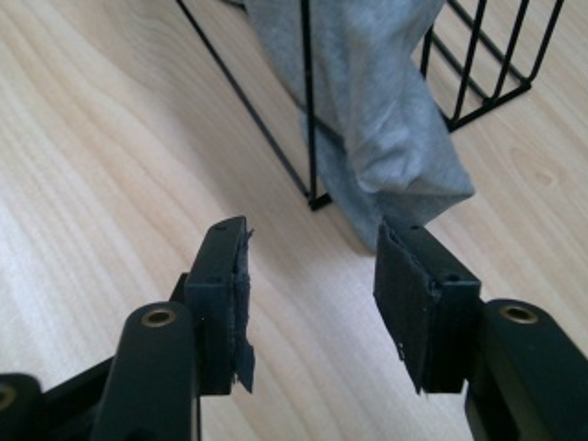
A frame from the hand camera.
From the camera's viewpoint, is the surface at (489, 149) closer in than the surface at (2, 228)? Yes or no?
No.
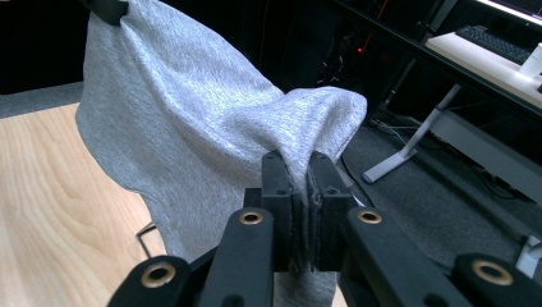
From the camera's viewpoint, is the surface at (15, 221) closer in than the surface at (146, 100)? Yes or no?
No.
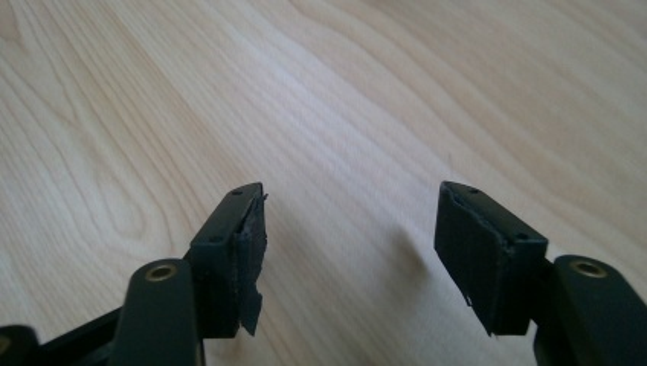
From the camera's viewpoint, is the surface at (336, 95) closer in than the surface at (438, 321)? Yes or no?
No.
